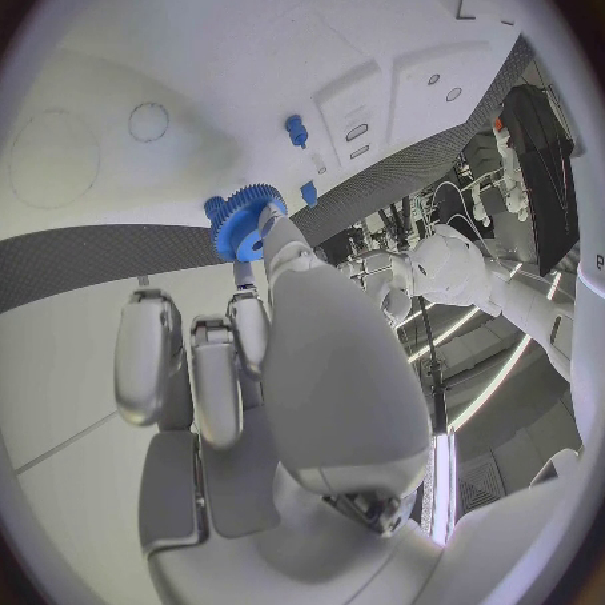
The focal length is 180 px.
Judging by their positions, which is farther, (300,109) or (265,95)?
(300,109)

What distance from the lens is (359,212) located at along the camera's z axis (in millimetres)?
473

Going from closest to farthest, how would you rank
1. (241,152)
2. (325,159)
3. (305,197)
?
1. (241,152)
2. (325,159)
3. (305,197)

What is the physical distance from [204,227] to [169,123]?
14.3 centimetres

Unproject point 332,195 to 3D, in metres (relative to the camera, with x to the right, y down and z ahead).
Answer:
(0.054, -0.150, 0.293)

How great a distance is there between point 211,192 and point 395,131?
0.21m

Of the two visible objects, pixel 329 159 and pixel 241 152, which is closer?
pixel 241 152

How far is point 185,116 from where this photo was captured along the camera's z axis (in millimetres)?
68

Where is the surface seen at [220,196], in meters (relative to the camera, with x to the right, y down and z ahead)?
(-0.083, -0.087, 0.160)

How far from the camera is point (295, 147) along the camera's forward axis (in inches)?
5.64

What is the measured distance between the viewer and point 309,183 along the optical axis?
0.703 ft

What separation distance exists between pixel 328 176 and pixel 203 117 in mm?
179

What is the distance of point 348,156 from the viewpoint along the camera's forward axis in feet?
0.58

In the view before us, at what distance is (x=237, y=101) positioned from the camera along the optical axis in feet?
0.26

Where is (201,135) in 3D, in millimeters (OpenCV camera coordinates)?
(-65, -88, 87)

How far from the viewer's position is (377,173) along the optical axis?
270 millimetres

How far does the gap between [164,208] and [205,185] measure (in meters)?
0.04

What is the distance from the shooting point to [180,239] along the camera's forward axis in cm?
19.6

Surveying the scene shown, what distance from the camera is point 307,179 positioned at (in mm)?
207

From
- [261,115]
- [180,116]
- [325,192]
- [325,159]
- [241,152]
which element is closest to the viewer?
[180,116]

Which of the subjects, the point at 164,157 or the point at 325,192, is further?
the point at 325,192

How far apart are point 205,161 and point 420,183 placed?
53.7cm

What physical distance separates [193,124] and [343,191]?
26.8 centimetres
